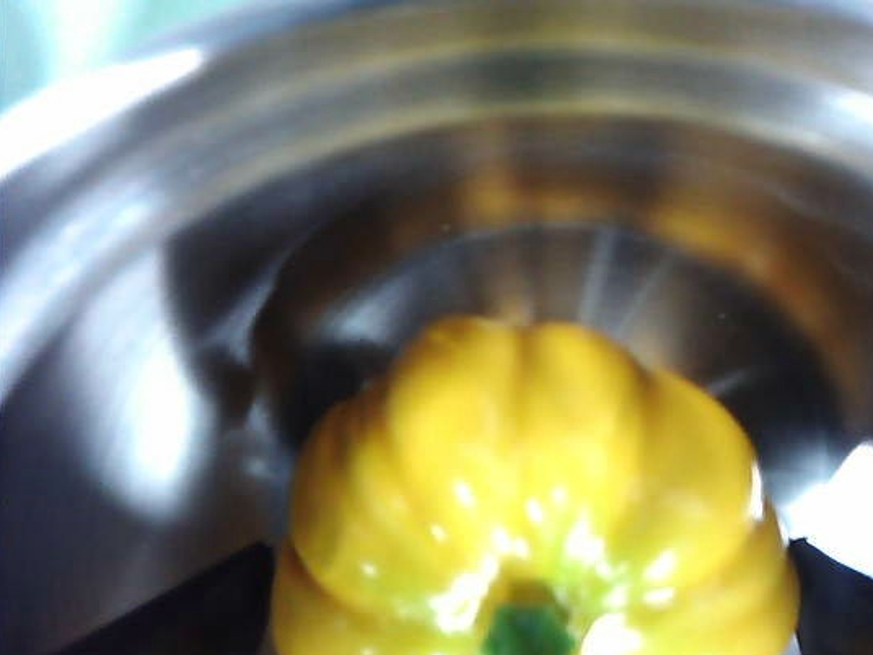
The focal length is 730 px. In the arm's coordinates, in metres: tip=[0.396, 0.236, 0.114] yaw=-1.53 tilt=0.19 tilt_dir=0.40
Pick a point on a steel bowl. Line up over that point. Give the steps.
Steel bowl: pixel (779, 194)
Spot straight below the gripper: (535, 565)
Offset right in the picture ≈ 0.043 m
Offset up in the picture ≈ 0.062 m
Picture right, in the arm's axes = (cos(yaw), sin(yaw)) = (cos(-1.53), sin(-1.53)) = (0.041, -0.999)
Picture up, in the arm's axes = (-sin(yaw), cos(yaw)) = (0.999, 0.041)
Move = offset right × picture right + offset up × picture up = 0.043 × (0.041, -0.999) + 0.062 × (0.999, 0.041) = (0.064, -0.040) m
Goal = tip + move = (0.396, 0.236) + (0.064, -0.040) = (0.460, 0.196) m
Length of the move = √(0.064² + (-0.040)²) = 0.075 m
Lined up to begin with (within 0.02 m)? 0.075 ≥ 0.02, so no
